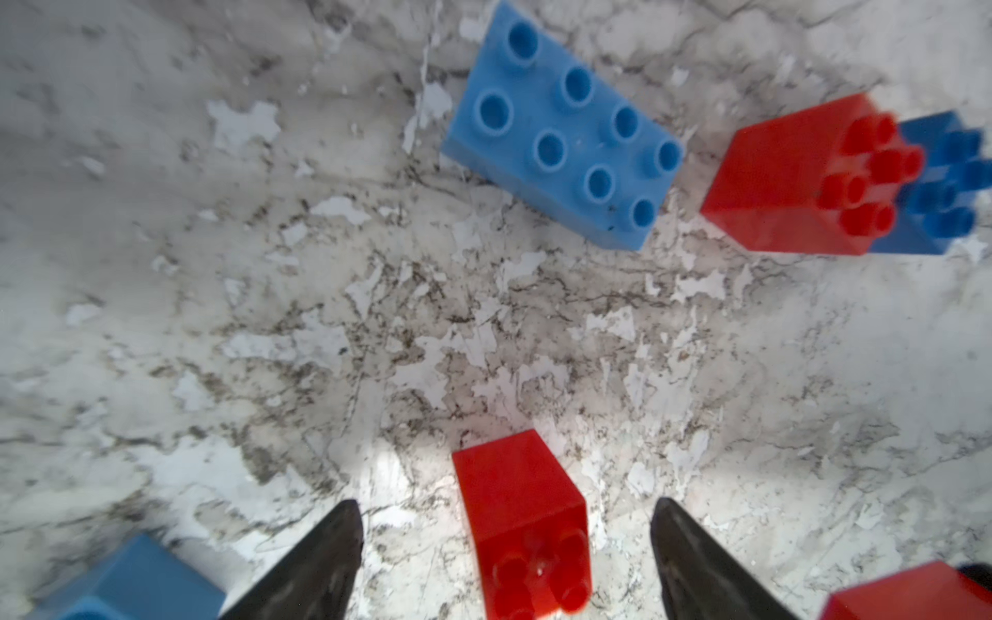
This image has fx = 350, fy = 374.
Operator: How far to the side of the end effector does the small red square brick near (523, 515) lie? (in meters)
Robot: right 0.006
Operator: i need the depth for the small red square brick near (523, 515)
(in meters) Number only.
Robot: 0.097
